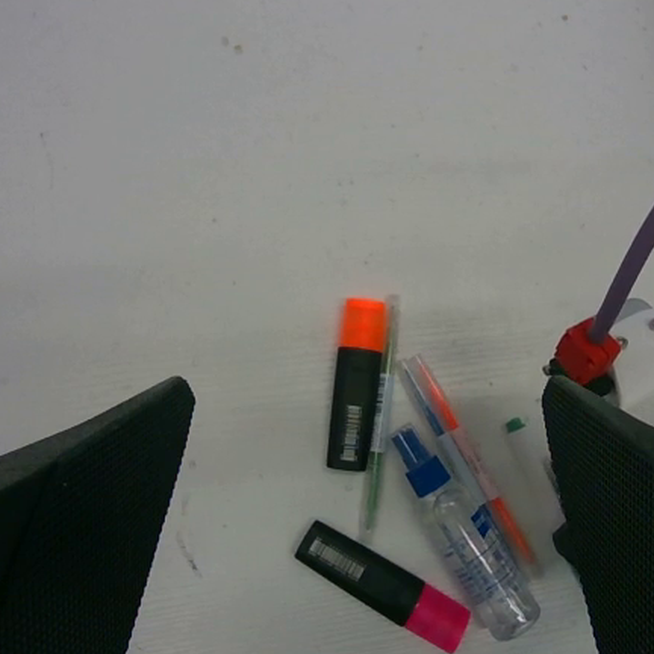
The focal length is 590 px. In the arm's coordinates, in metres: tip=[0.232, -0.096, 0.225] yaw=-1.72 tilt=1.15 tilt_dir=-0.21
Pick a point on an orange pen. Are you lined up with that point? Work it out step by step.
Orange pen: at (418, 373)
Spot straight below the gripper: (321, 469)
Offset right in the image ≈ 0.059 m
Offset up in the image ≈ 0.059 m
Image right, in the arm's axes = (cos(yaw), sin(yaw)) = (cos(-1.72), sin(-1.72)) = (-0.149, -0.989)
Image up, in the arm's axes = (-sin(yaw), cos(yaw)) = (0.989, -0.149)
Move = offset right * image right + offset up * image up = 0.059 * (-0.149, -0.989) + 0.059 * (0.989, -0.149) = (0.050, -0.067) m
Goal = tip + move = (0.232, -0.096) + (0.050, -0.067) = (0.282, -0.163) m
Distance to move = sqrt(0.050^2 + (-0.067)^2) = 0.084 m
Lined up (within 0.02 m)? 0.084 >= 0.02, so no
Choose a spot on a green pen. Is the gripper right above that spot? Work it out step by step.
Green pen: at (385, 395)
Spot straight below the gripper: (321, 469)
Offset right in the image ≈ 0.037 m
Offset up in the image ≈ 0.043 m
Image right, in the arm's axes = (cos(yaw), sin(yaw)) = (cos(-1.72), sin(-1.72)) = (-0.149, -0.989)
Image up, in the arm's axes = (-sin(yaw), cos(yaw)) = (0.989, -0.149)
Move = offset right * image right + offset up * image up = 0.037 * (-0.149, -0.989) + 0.043 * (0.989, -0.149) = (0.037, -0.043) m
Goal = tip + move = (0.232, -0.096) + (0.037, -0.043) = (0.269, -0.139) m
Distance to move = sqrt(0.037^2 + (-0.043)^2) = 0.057 m
Lined up (within 0.02 m)? 0.057 >= 0.02, so no
